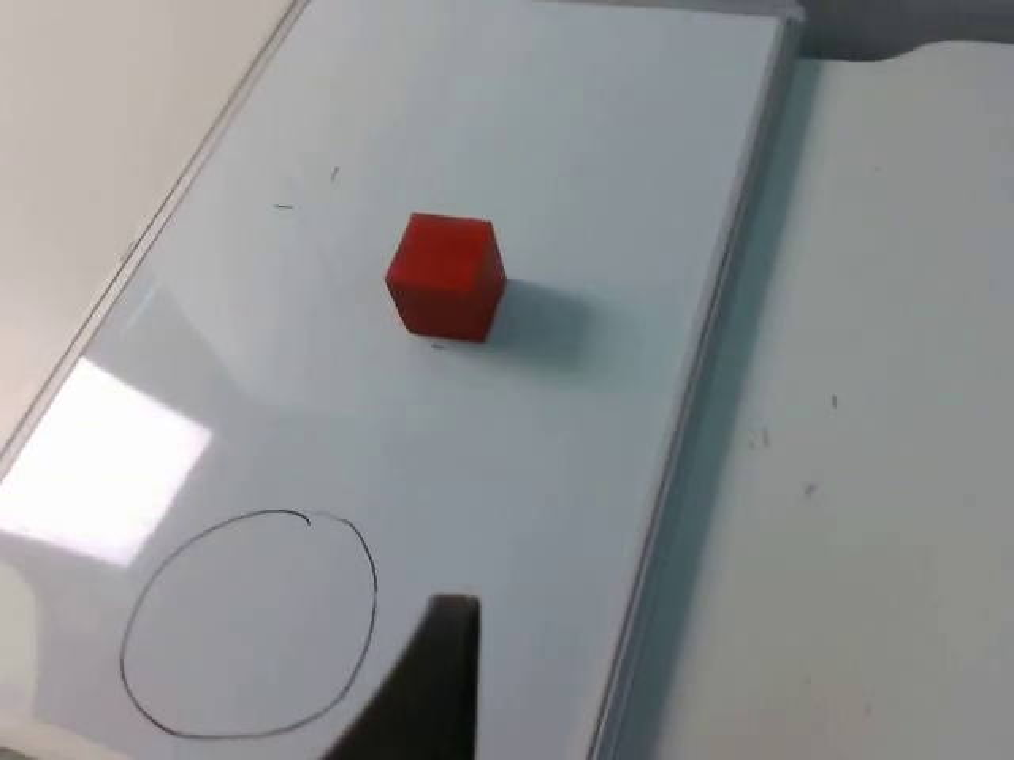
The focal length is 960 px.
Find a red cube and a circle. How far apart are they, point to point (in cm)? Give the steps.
Red cube: pixel (446, 277), depth ≈ 50.9 cm
Circle: pixel (251, 623), depth ≈ 48.9 cm
Gap across the image ≈ 20.2 cm
Depth gap = 50.9 - 48.9 = 2.0 cm
Total distance = √(gap across the image² + depth gap²) = √(20.2² + 2.0²) = 20.3 cm
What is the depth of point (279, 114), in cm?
69.0
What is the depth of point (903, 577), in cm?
44.6
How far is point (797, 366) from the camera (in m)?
0.512
